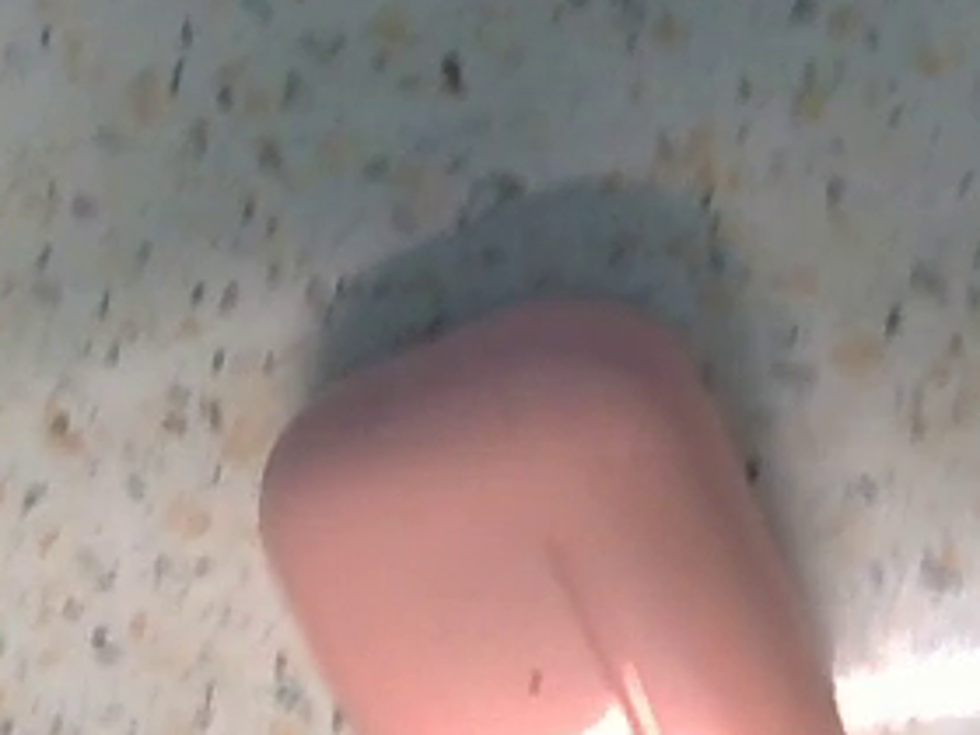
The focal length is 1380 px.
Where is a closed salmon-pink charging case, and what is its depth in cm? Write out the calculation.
Position in the image: (554, 607)
Endpoints: (355, 727), (770, 532)
Size in the image = √((770 - 355)² + (727 - 532)²) = 459 px
True size ≈ 4.3 cm
Depth = focal length × true size / size in the image = 1380 × 4.3 / 459 = 12.9 cm
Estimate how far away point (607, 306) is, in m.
0.13
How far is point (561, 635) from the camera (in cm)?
12.1
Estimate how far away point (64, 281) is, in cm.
14.1
